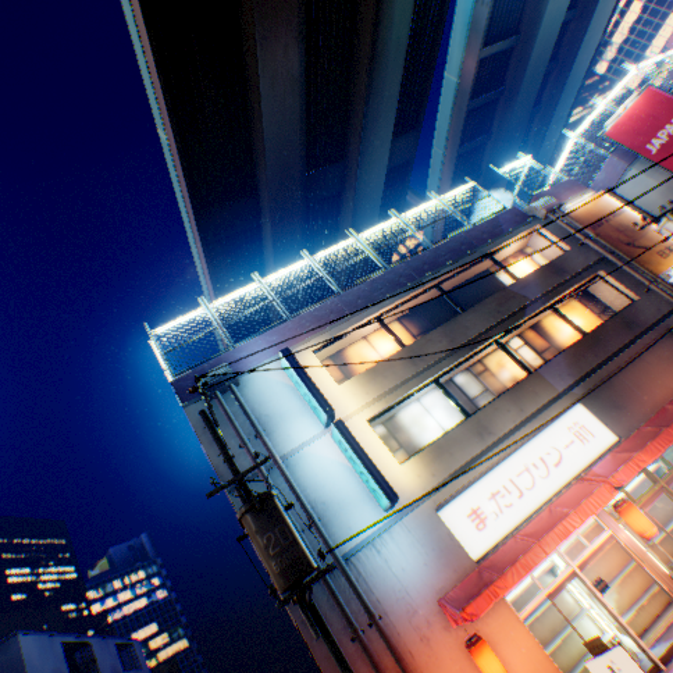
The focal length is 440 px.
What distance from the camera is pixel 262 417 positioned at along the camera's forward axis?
13.2 m

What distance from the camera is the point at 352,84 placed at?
25.7 metres

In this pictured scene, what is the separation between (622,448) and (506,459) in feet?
10.3

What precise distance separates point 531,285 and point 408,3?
54.3 feet

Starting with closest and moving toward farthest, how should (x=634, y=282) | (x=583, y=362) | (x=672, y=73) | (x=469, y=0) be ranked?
1. (x=583, y=362)
2. (x=634, y=282)
3. (x=469, y=0)
4. (x=672, y=73)

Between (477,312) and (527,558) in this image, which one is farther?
(477,312)

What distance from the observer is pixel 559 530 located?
1110cm

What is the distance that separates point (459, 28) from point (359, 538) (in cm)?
3119

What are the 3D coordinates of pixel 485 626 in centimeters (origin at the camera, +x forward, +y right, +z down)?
(1071, 342, 671)

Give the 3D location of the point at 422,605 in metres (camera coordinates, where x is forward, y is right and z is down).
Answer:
(10.84, 1.98, 6.37)

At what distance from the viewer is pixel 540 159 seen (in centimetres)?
4077

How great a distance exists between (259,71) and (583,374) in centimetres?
1866

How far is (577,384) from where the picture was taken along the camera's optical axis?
14602mm

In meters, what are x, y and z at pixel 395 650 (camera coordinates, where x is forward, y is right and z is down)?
(10.01, 1.25, 6.86)

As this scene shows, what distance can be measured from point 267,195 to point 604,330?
18.7 m

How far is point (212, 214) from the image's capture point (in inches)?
1039

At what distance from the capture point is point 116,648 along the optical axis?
26.8m

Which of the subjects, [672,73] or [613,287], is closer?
[613,287]

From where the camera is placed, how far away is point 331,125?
89.6 ft

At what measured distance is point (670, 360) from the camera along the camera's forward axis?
15688mm

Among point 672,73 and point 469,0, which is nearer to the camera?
point 469,0

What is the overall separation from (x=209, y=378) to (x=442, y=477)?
734cm

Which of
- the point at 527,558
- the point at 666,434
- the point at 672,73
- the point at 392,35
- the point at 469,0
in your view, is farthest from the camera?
the point at 672,73
